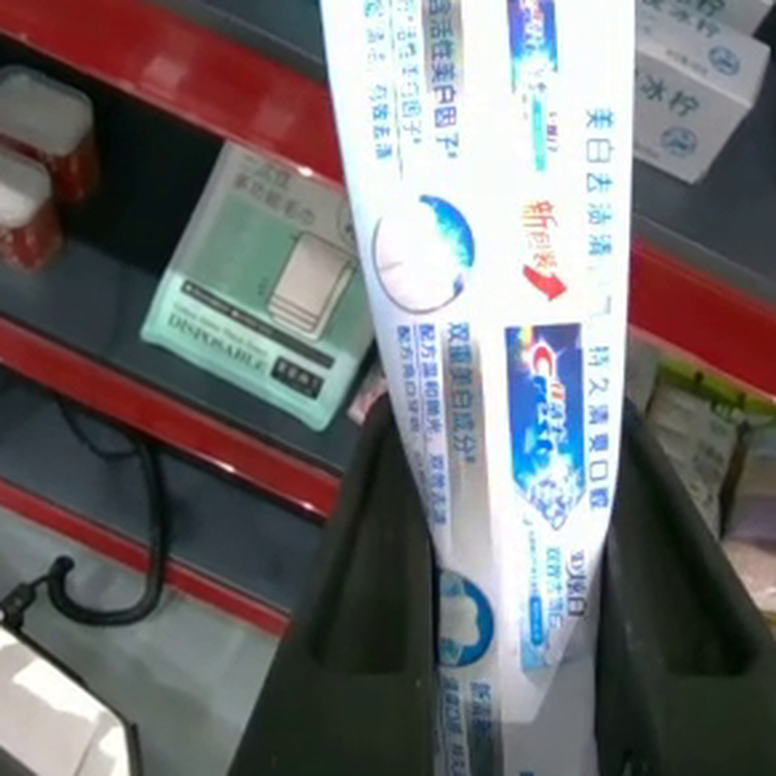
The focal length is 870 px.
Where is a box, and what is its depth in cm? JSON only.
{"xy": [700, 68], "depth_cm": 34.2}
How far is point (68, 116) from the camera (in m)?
0.738
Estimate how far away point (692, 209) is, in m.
0.374
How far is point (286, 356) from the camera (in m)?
0.732
